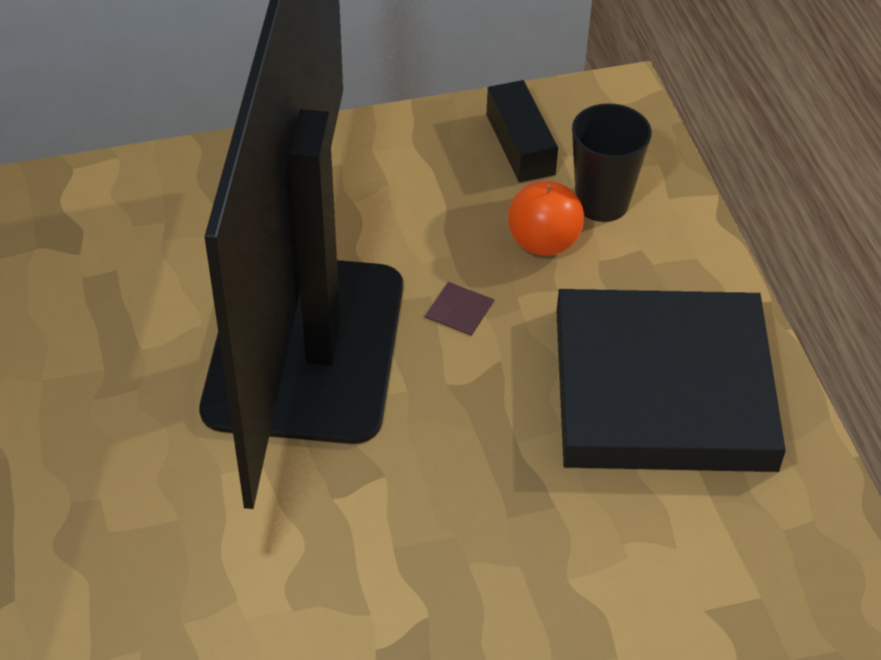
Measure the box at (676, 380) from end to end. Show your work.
Physical size ≈ 19.8 cm
Opposite edges: (559, 378), (774, 382)
Size in the image = √((774 − 559)² + (382 − 378)²) = 215 px
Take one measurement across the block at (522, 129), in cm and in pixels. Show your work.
Physical size ≈ 5.4 cm
Opposite edges: (499, 141), (544, 120)
Size in the image = √((544 − 499)² + (141 − 120)²) = 50 px
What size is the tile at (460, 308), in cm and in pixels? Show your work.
Physical size ≈ 5.0 cm
Opposite edges: (436, 299), (482, 317)
Size in the image = √((482 − 436)² + (317 − 299)²) = 49 px
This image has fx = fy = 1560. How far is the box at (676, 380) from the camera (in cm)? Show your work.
Depth = focal length × physical size ÷ size in the image = 1560 × 19.8 ÷ 215 = 143.7 cm
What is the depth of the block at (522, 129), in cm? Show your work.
Depth = focal length × physical size ÷ size in the image = 1560 × 5.4 ÷ 50 = 168.5 cm
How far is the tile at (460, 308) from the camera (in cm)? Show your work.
Depth = focal length × physical size ÷ size in the image = 1560 × 5.0 ÷ 49 = 159.2 cm
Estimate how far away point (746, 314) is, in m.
1.490
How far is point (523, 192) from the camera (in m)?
1.553
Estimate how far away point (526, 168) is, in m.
1.635
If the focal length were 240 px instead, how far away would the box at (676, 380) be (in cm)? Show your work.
Depth = focal length × physical size ÷ size in the image = 240 × 19.8 ÷ 215 = 22.1 cm
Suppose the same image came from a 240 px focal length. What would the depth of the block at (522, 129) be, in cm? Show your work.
Depth = focal length × physical size ÷ size in the image = 240 × 5.4 ÷ 50 = 25.9 cm
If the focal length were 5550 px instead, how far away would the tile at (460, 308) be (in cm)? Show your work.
Depth = focal length × physical size ÷ size in the image = 5550 × 5.0 ÷ 49 = 566.3 cm
